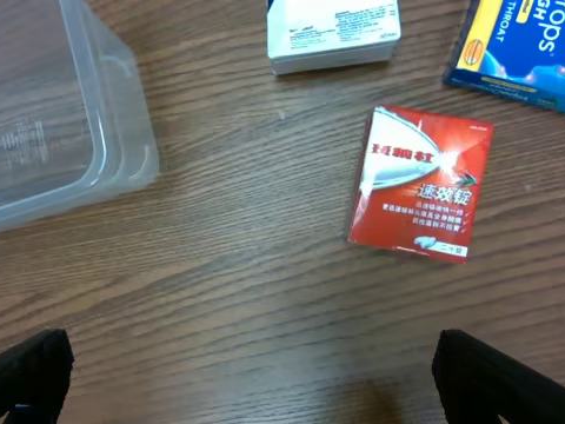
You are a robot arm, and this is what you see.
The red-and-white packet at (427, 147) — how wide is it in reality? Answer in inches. 2.7
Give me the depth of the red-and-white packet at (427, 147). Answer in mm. 232
